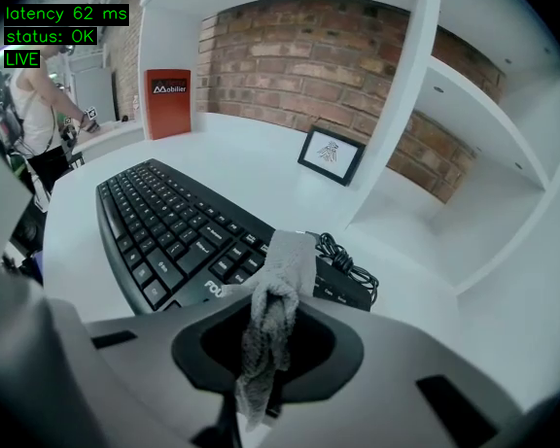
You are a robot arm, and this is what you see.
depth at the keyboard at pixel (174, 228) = 13.9 centimetres
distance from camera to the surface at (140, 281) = 9.5 centimetres
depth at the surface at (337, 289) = 12.9 centimetres
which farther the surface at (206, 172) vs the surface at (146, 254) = the surface at (206, 172)
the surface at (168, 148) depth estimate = 34.4 centimetres
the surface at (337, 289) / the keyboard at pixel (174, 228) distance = 17.9 centimetres
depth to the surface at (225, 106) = 50.6 centimetres
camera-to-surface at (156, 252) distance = 11.7 centimetres
